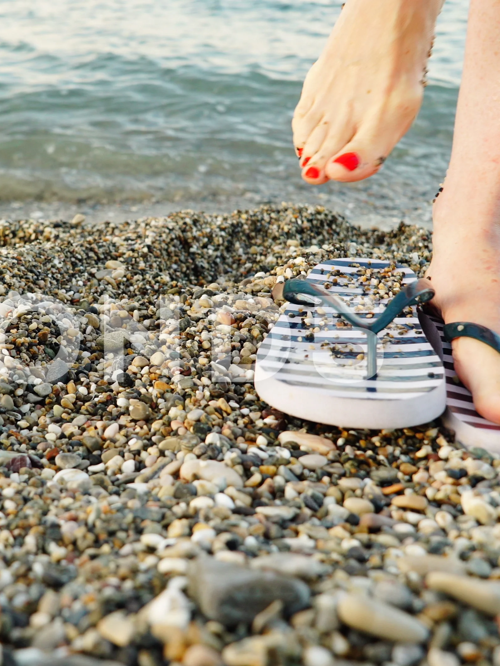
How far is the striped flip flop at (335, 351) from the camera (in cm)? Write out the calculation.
Opposite edges: (254, 372), (445, 372)
Physical span ≈ 10.9 cm
Apparent span = 445 − 254 = 191 px
Focal length ≈ 920 px
Distance = focal length × physical span / apparent span = 920 × 10.9 / 191 = 52.5 cm
